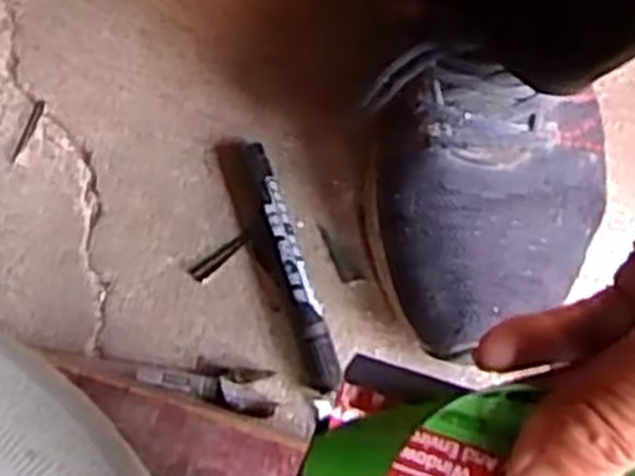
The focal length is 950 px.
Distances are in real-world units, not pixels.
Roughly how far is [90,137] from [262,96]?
91 mm

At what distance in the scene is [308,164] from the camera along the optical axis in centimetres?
47.9

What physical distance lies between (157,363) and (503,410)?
0.228 metres

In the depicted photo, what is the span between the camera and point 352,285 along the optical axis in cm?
46.2

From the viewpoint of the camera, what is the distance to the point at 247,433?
41.6 centimetres

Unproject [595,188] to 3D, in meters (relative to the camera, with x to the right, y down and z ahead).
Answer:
(0.129, -0.023, 0.440)

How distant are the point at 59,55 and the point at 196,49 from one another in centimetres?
7.3

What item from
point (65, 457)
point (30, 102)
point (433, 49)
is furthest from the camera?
point (30, 102)

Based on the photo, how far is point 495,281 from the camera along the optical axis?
1.388ft

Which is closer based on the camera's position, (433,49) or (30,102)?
(433,49)

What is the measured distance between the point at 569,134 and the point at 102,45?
244mm

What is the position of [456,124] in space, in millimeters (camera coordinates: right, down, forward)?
(60, -49, 410)

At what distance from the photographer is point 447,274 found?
424 mm

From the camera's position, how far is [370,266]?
464mm

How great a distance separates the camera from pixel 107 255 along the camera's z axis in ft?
1.536

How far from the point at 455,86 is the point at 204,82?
146 millimetres

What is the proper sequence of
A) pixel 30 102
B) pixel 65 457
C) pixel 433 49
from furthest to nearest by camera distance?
pixel 30 102 → pixel 433 49 → pixel 65 457

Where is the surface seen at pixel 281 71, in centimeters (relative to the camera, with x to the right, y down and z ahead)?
(-1.9, -8.7, 49.0)

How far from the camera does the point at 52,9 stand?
50.2 centimetres

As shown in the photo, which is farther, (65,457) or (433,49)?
(433,49)

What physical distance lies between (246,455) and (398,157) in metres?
0.149

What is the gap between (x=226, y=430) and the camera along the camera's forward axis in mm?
416
